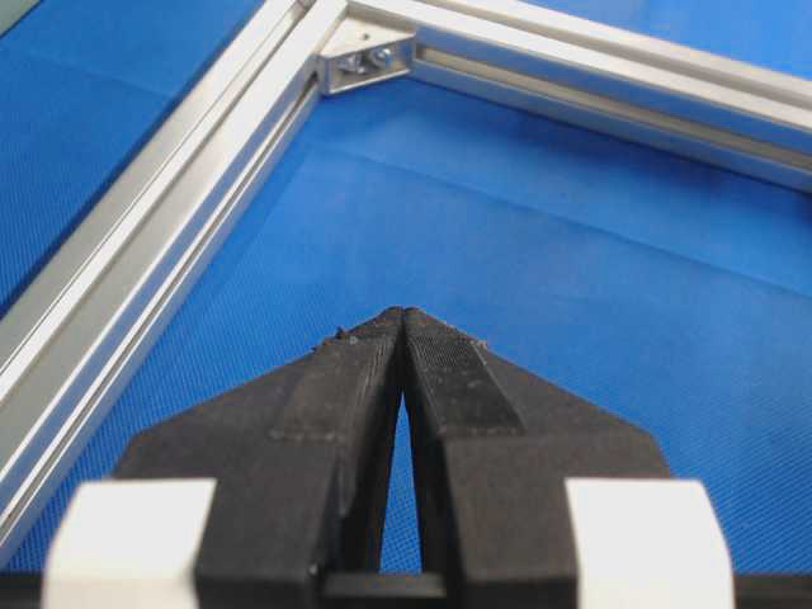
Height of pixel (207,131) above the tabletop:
2.4 centimeters
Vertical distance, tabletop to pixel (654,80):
3.2 centimeters
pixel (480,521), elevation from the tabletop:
16.0 centimeters
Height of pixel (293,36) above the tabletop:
2.5 centimeters
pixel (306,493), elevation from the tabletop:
15.8 centimeters
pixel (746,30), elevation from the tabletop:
0.0 centimeters
